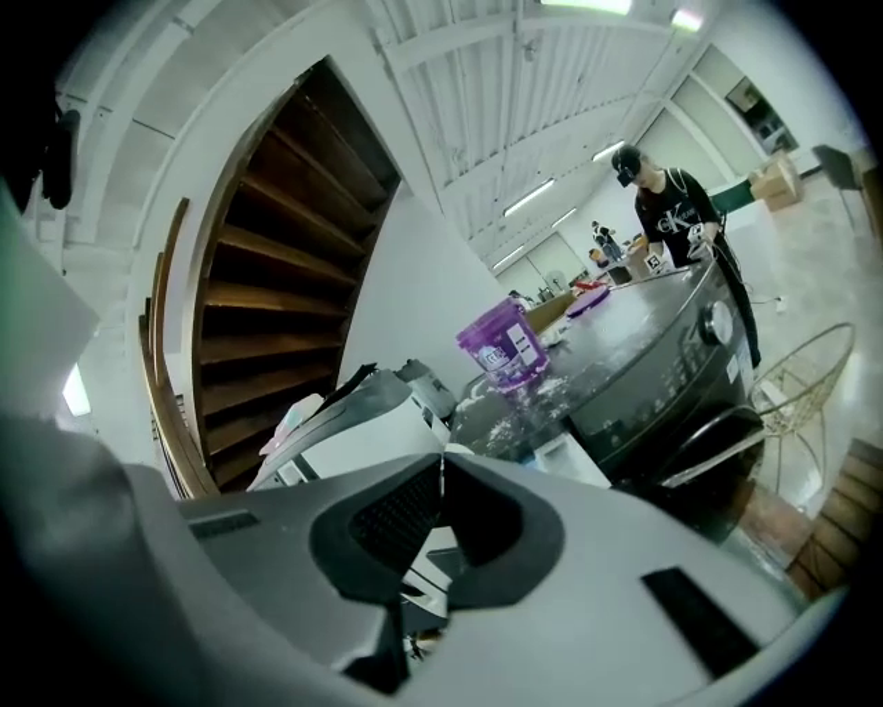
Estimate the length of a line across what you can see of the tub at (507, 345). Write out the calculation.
True size: about 13.1 cm
Edges: (481, 367), (531, 330)
Apparent size = sqrt((531 - 481)^2 + (367 - 330)^2) = 62 px
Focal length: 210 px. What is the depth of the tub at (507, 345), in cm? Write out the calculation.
Depth = focal length * true size / apparent size = 210 * 13.1 / 62 = 44.4 cm
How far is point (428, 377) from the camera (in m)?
1.338
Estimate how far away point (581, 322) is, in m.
0.489
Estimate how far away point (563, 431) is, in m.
0.254
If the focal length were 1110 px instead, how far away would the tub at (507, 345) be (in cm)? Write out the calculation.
Depth = focal length * true size / apparent size = 1110 * 13.1 / 62 = 234.5 cm
